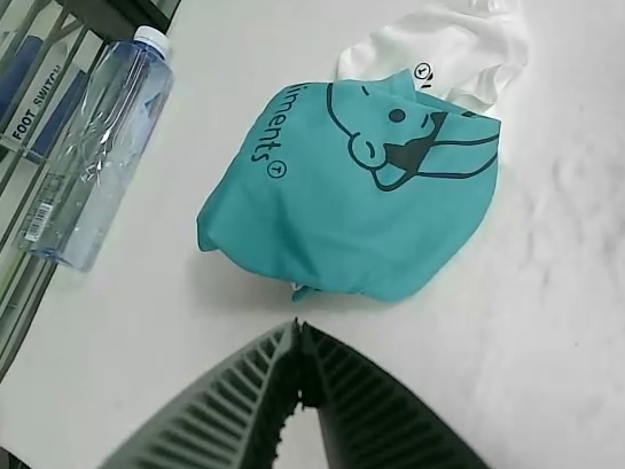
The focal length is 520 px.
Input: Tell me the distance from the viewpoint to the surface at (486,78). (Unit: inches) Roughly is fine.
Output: Approximately 13 in.
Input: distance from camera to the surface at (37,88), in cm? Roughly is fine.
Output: It's 55 cm away.
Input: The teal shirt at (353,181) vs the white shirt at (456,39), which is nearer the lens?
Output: The teal shirt is in front.
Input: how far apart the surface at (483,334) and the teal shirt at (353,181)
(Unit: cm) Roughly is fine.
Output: About 11 cm, straight-line.
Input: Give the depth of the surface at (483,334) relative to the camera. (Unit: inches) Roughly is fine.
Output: The surface at (483,334) sits about 11 in away.
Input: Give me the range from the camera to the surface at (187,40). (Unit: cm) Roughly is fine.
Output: About 54 cm from the camera.
